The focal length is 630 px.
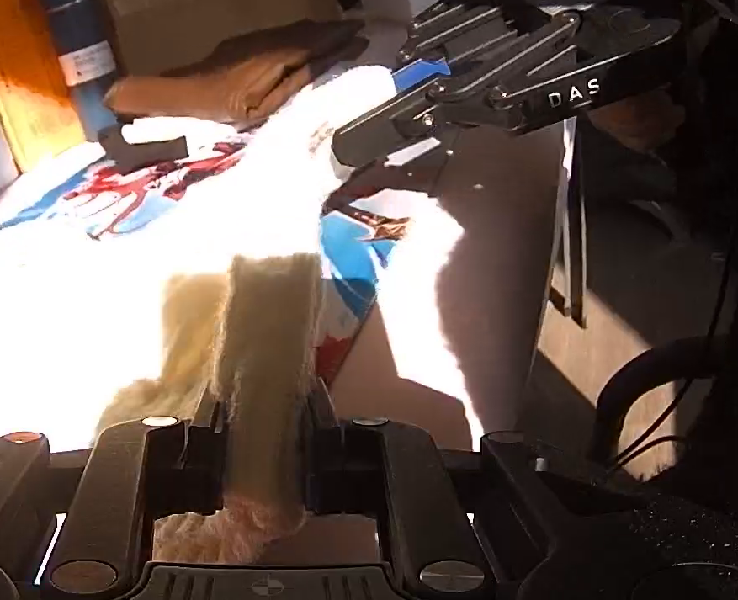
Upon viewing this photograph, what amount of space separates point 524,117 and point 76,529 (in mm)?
186

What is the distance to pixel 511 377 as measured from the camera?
8.45 inches

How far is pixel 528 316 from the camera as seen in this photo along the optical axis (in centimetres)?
24.3

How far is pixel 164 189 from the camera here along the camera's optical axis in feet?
1.483

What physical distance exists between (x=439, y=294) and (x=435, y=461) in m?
0.169

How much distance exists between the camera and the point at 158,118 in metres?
0.558

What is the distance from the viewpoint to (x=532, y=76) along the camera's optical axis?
0.207m

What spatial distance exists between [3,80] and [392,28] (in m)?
0.569

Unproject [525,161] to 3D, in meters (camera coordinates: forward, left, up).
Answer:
(0.354, -0.093, 0.078)

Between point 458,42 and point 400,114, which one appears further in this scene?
point 458,42

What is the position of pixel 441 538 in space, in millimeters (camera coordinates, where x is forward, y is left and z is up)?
(73, -9, -29)

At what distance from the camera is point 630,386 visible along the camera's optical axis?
0.424 metres

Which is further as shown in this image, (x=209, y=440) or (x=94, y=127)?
(x=94, y=127)

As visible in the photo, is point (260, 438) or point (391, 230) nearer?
point (260, 438)

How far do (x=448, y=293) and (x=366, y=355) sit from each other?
4.9cm

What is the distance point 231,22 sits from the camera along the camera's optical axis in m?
0.825

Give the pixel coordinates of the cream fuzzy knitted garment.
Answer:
(66, 301)

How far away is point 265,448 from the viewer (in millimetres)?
115
